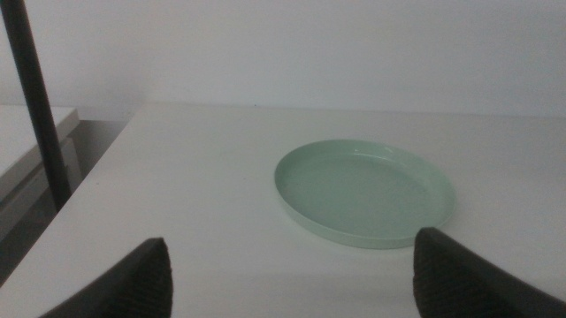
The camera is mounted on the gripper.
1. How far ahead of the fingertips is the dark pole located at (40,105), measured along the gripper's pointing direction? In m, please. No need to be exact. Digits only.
0.27
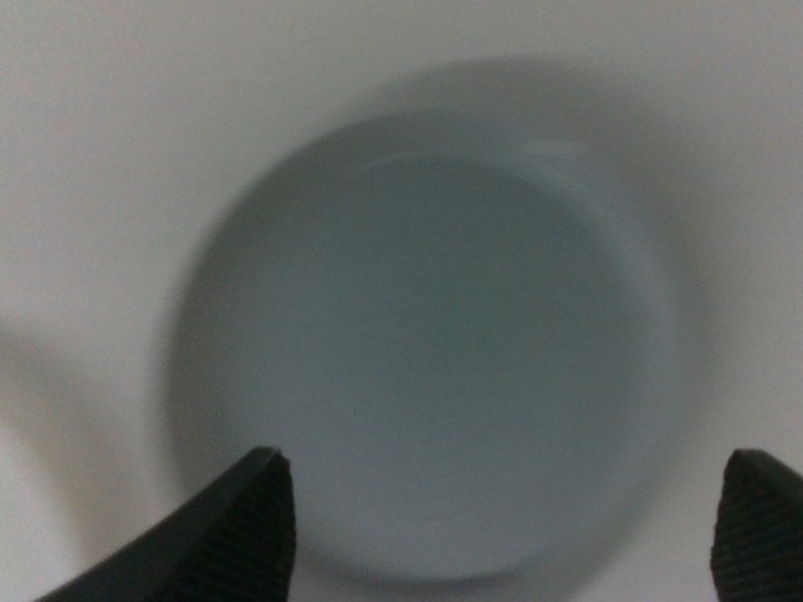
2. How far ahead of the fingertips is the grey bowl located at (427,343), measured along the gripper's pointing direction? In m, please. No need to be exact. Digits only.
0.16
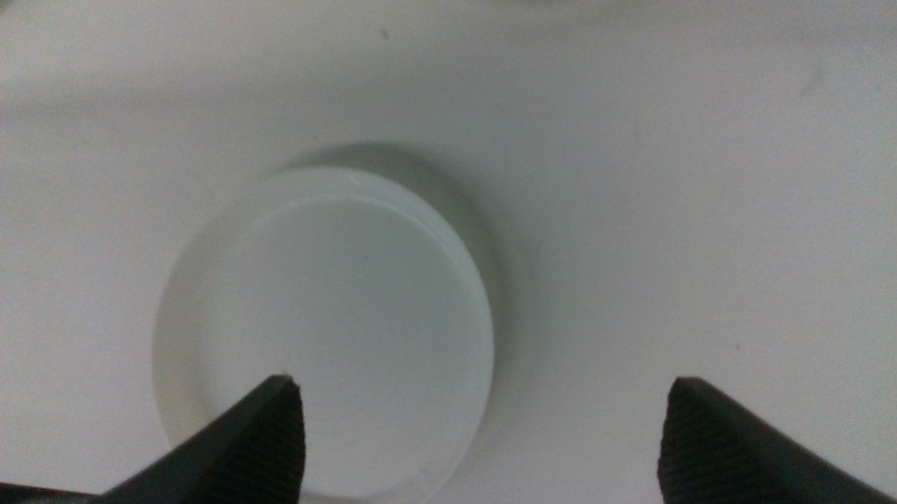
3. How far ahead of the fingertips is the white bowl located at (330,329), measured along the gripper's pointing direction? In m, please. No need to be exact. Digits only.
0.19
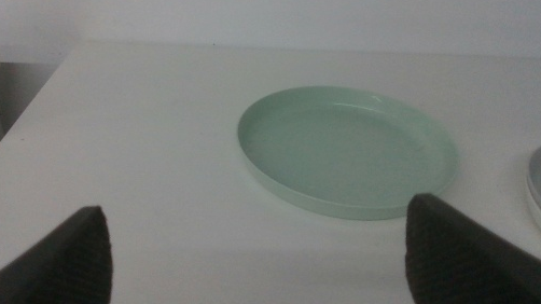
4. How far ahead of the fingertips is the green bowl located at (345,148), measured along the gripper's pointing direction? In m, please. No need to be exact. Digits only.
0.29
